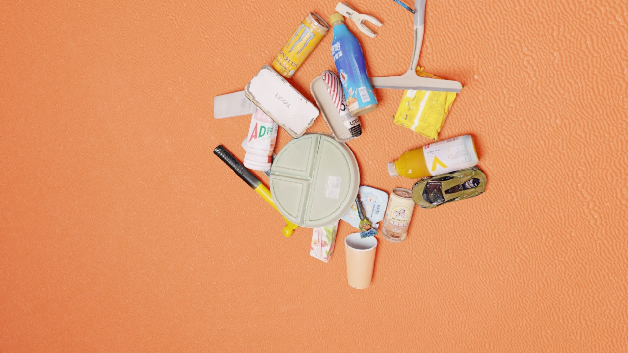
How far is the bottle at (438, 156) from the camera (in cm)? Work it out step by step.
Opposite edges: (388, 171), (475, 148)
Actual size across the line of sight: about 19.2 cm
Apparent size = sqrt((475 - 388)^2 + (171 - 148)^2) = 90 px
Focal length: about 450 px
Distance = focal length * actual size / apparent size = 450 * 19.2 / 90 = 96.0 cm
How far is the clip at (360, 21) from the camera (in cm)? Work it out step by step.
Opposite edges: (335, 9), (376, 34)
Actual size across the line of sight: about 10.1 cm
Apparent size = sqrt((376 - 335)^2 + (34 - 9)^2) = 48 px
Distance = focal length * actual size / apparent size = 450 * 10.1 / 48 = 94.7 cm
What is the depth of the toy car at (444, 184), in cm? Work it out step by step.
Opposite edges: (412, 197), (487, 179)
Actual size across the line of sight: about 16.4 cm
Apparent size = sqrt((487 - 412)^2 + (197 - 179)^2) = 77 px
Distance = focal length * actual size / apparent size = 450 * 16.4 / 77 = 95.8 cm
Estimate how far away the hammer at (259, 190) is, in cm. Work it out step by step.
Opposite edges: (219, 145), (293, 231)
Actual size across the line of sight: about 29.6 cm
Apparent size = sqrt((293 - 219)^2 + (231 - 145)^2) = 113 px
Distance = focal length * actual size / apparent size = 450 * 29.6 / 113 = 117.9 cm
